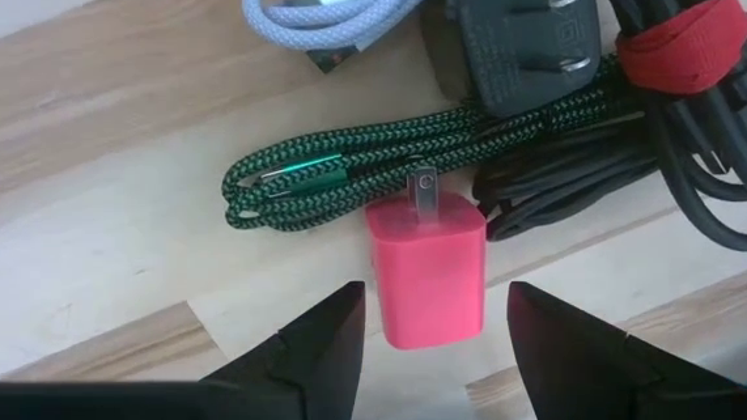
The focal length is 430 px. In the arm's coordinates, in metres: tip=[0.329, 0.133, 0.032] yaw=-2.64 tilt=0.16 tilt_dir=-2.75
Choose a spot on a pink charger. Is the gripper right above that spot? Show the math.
Pink charger: at (427, 227)
Spot straight below the gripper: (428, 274)
Error right in the picture ≈ 0.000 m
Error up in the picture ≈ 0.013 m
Picture right, in the arm's axes = (cos(yaw), sin(yaw)) = (cos(-2.64), sin(-2.64)) = (-0.877, -0.481)
Picture up, in the arm's axes = (-sin(yaw), cos(yaw)) = (0.481, -0.877)
Move = error right × picture right + error up × picture up = 0.000 × (-0.877, -0.481) + 0.013 × (0.481, -0.877) = (0.006, -0.011) m
New position = tip + move = (0.329, 0.133) + (0.006, -0.011) = (0.335, 0.122) m
Distance to move = √(0.006² + (-0.011)²) = 0.013 m
Lined up (within 0.02 m)? 0.013 < 0.02, so yes
